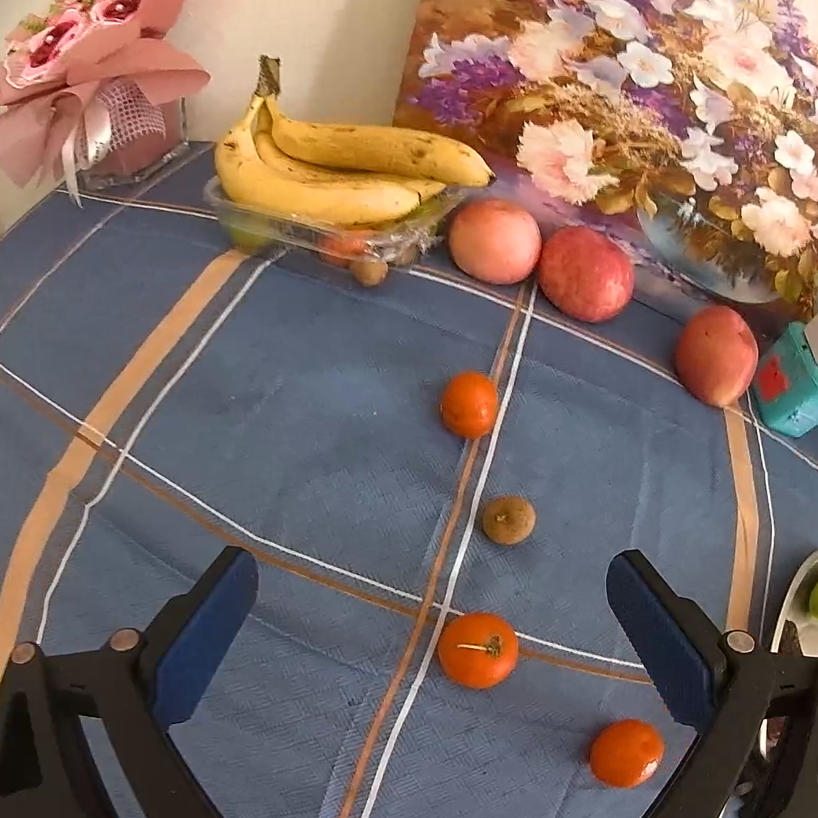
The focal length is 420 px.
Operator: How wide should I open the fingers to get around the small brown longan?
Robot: 3.0 cm.
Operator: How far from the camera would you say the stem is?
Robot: 16.3 cm.
